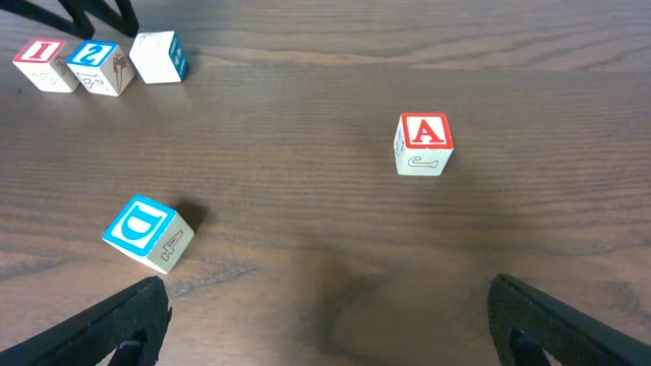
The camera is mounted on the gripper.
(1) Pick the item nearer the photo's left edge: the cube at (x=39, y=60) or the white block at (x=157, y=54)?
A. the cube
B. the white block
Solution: A
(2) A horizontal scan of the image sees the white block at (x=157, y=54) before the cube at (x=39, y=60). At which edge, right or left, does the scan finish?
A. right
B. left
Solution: B
